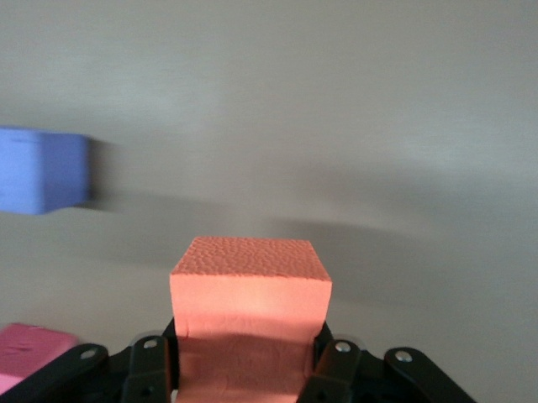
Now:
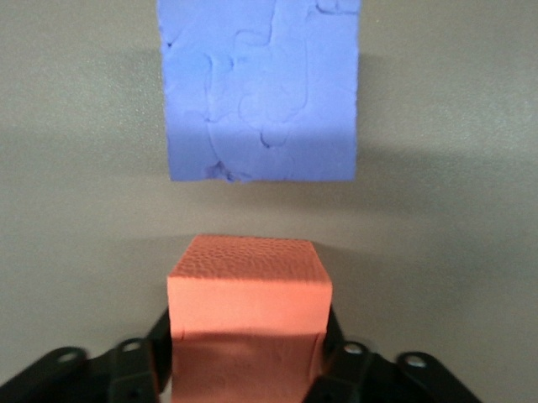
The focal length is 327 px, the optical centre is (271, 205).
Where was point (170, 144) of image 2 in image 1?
out of view
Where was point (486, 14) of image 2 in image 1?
[162, 127]
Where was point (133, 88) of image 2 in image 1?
out of view
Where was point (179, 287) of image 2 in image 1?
moved
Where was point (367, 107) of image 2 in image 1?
[100, 169]
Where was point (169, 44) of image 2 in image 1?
out of view
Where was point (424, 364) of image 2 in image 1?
on the gripper
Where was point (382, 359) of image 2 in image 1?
on the gripper
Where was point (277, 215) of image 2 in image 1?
[52, 223]
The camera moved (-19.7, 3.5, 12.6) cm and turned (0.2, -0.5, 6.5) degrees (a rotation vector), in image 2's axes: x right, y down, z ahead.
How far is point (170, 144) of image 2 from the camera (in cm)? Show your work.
Same point in image 1: out of view, so can't triangulate
Depth ≈ 10.4 cm
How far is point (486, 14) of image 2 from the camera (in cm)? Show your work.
Same point in image 1: (162, 127)
Lens distortion: small
Without the rotation = (162, 127) rotated by (-0.2, 0.5, -6.5) degrees = (157, 141)
Shift in x = 157 - 486 = -329 px
Pixels from centre = 157 - 271 = -114 px
Depth = (focal length · move right - pixels from centre · move ahead) / shift = (327 · (-19.7) - (-114) · 12.6) / (-329) = (-6441.9 - (-1436.4)) / (-329) = -5005.5 / (-329) = 15.2 cm
